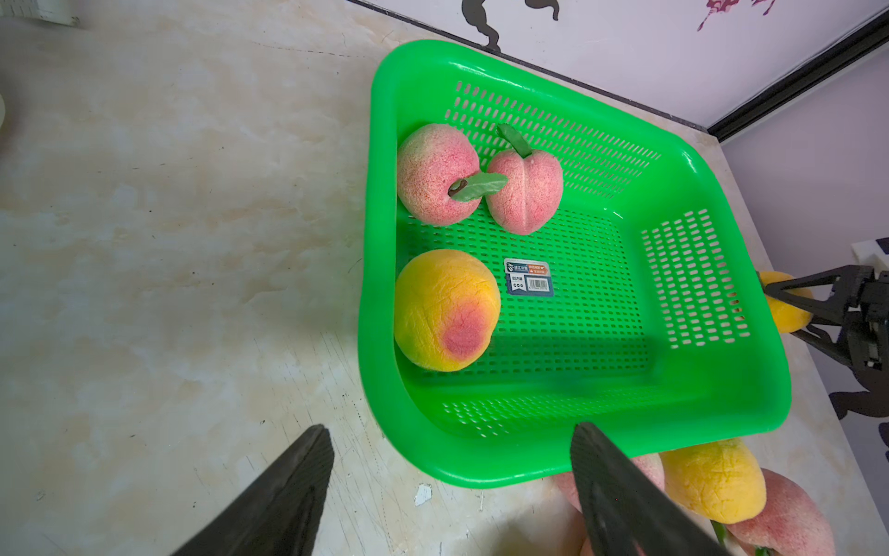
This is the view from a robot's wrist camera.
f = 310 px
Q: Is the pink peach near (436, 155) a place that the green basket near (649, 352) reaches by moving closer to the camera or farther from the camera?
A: closer
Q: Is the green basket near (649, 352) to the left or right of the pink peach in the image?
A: right
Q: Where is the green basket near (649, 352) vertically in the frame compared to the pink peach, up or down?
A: down
